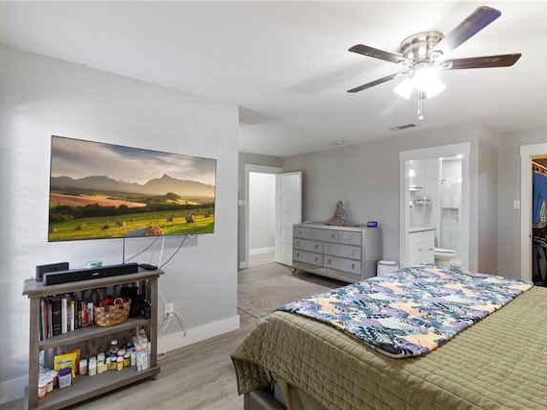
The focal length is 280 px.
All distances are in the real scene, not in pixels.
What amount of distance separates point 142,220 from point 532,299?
2.75 metres

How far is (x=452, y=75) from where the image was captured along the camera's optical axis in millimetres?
2180

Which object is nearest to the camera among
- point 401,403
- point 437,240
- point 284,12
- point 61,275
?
point 401,403

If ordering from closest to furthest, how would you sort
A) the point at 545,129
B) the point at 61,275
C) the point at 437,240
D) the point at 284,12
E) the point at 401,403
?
the point at 401,403 < the point at 284,12 < the point at 61,275 < the point at 545,129 < the point at 437,240

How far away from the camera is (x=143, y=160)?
90.3 inches

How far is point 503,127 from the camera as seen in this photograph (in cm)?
352

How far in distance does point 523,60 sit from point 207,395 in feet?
10.6

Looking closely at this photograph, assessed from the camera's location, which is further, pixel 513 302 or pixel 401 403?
pixel 513 302

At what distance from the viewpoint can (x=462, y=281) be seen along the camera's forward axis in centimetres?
203

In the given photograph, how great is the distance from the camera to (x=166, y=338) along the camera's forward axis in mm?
2532

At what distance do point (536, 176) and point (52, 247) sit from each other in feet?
18.7

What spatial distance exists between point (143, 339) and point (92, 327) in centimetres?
38

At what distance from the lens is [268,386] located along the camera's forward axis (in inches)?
62.0

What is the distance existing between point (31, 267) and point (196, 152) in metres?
1.50

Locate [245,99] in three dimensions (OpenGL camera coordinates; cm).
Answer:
(-27, 104, -278)

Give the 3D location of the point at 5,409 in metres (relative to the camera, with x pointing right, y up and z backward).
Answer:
(-1.68, -1.28, -1.82)

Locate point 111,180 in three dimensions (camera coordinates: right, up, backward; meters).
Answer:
(-1.21, 0.18, -2.14)

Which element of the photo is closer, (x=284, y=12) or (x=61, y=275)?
(x=284, y=12)

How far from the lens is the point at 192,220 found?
2567 mm

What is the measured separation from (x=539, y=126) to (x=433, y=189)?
1.98 m

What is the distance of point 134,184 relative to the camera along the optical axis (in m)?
2.25

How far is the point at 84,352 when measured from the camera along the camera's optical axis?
2159 millimetres

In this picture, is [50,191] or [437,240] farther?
[437,240]
